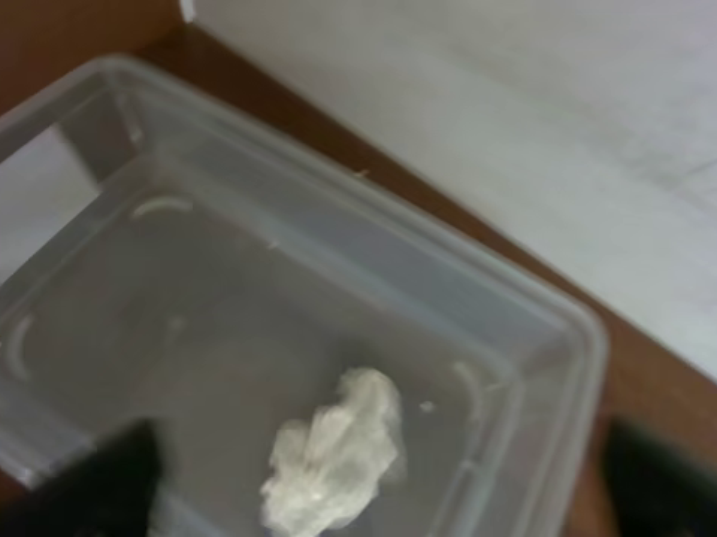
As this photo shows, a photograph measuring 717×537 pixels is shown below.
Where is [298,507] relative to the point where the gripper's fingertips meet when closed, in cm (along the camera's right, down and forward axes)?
(-3.8, 10.1, 17.8)

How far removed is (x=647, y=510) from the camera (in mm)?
73

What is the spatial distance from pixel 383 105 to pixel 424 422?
0.235m

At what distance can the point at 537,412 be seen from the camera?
1.008ft

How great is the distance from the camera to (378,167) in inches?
16.02

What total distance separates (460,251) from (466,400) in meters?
0.104

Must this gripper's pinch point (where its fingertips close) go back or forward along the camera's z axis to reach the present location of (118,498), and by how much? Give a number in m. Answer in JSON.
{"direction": "back", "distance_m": 0.018}

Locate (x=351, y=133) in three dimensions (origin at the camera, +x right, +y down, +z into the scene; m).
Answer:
(-0.005, -0.117, 0.422)

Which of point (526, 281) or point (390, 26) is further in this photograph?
point (390, 26)

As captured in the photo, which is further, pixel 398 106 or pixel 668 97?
pixel 398 106

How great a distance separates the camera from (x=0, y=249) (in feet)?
0.968

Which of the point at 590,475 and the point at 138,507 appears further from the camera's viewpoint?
the point at 590,475

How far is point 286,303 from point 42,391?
153mm

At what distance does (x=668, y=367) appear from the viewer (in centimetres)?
34.5

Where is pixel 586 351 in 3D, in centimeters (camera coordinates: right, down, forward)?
(11.4, 4.1, 23.5)

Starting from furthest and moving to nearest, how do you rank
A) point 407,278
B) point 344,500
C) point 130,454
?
1. point 407,278
2. point 344,500
3. point 130,454

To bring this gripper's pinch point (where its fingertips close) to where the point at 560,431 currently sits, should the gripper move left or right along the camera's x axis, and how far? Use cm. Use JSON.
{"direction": "right", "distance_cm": 9.0}

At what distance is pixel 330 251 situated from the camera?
348mm

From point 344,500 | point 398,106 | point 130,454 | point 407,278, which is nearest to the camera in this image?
point 130,454

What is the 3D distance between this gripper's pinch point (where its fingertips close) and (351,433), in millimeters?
203

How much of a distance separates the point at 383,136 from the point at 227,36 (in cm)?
18.0

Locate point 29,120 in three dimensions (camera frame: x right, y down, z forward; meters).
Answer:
(-0.179, -0.081, 0.273)

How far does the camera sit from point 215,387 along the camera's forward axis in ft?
1.008

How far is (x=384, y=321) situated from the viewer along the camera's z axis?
1.106 ft

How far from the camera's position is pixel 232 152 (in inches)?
12.79

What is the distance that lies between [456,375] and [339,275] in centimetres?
10.6

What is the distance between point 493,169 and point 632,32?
13.3 cm
